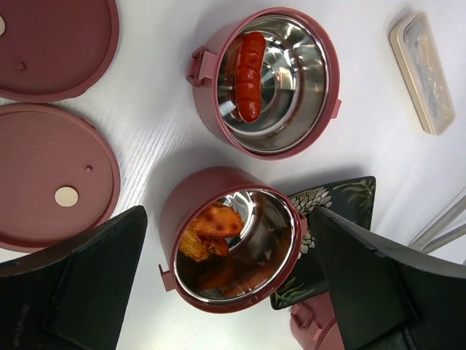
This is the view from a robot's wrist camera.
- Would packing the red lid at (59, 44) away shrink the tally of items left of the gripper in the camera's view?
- Yes
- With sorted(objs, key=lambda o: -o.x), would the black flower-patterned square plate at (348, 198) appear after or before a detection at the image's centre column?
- Before
